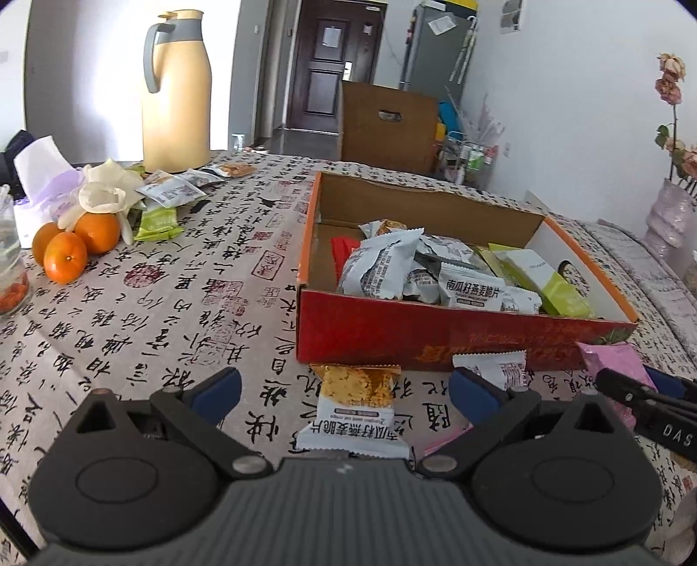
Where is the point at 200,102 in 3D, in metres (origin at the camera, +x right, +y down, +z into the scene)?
(-0.257, -0.330, 0.464)

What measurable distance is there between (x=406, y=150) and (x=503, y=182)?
3.170ft

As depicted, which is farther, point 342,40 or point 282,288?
point 342,40

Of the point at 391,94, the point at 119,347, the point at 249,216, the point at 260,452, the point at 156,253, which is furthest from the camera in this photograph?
the point at 391,94

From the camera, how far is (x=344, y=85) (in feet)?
3.211

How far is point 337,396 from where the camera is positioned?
0.605ft

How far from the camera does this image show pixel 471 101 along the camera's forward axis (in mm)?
2266

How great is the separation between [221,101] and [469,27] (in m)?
2.304

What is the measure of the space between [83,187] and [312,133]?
14.440 feet

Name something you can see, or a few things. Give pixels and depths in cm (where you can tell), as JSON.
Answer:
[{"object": "grey-and-orange oat crisp packet", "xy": [355, 411], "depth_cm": 17.6}, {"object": "red cardboard box", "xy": [435, 344], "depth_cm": 21.8}, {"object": "tissue pack", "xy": [38, 174]}, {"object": "yellow thermos", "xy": [176, 92], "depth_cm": 41.9}, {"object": "small grey packet", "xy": [494, 368], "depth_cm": 21.7}, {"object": "jar", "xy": [11, 261]}]

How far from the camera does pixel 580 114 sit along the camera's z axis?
100.2 cm

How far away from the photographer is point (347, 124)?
1.038 metres

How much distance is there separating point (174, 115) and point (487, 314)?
0.555m

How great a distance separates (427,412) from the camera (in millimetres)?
214

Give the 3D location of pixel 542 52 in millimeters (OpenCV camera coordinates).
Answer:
(1095, -1322, 1195)

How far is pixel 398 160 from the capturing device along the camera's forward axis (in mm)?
1156

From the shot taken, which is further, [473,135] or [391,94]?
[473,135]

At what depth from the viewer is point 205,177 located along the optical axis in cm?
46.3
